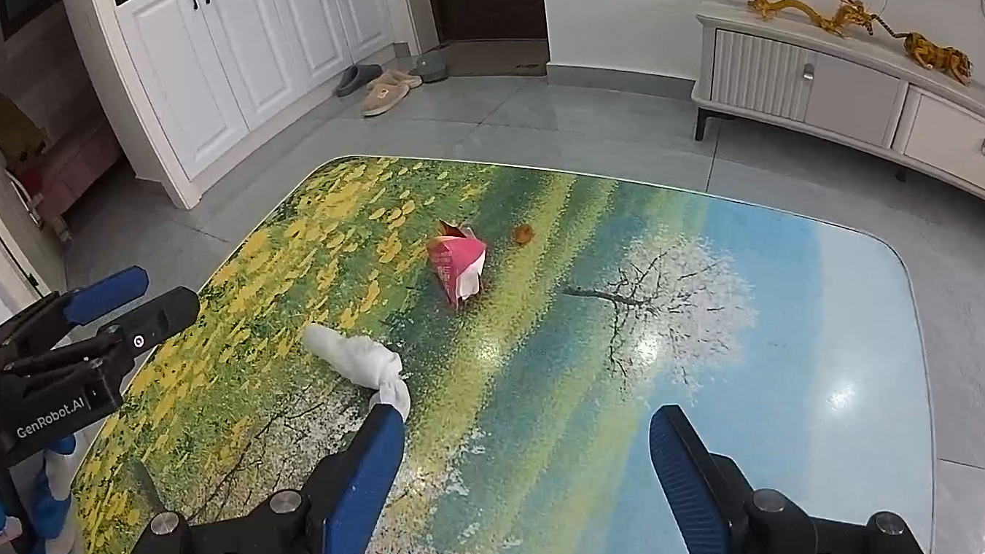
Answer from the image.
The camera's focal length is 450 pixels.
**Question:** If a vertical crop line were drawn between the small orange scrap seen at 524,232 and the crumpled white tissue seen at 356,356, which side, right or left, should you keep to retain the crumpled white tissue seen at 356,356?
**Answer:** left

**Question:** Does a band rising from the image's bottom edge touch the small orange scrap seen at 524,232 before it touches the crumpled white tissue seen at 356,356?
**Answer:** no

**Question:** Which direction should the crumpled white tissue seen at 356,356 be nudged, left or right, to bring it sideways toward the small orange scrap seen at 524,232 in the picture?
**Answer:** right

